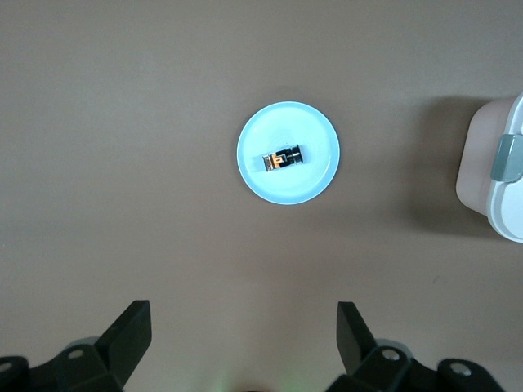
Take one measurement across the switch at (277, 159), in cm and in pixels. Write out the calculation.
Real size ≈ 6.8 cm
Endpoints: (264, 163), (301, 153)
Size in pixels = √((301 − 264)² + (163 − 153)²) = 38 px
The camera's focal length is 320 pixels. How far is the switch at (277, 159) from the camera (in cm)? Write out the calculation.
Distance = focal length × real size / size in pixels = 320 × 6.8 / 38 = 57.3 cm
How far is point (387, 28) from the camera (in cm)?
54.4
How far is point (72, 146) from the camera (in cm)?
60.1
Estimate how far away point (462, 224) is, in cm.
61.3
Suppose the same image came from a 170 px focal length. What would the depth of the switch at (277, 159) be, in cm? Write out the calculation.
Distance = focal length × real size / size in pixels = 170 × 6.8 / 38 = 30.4 cm
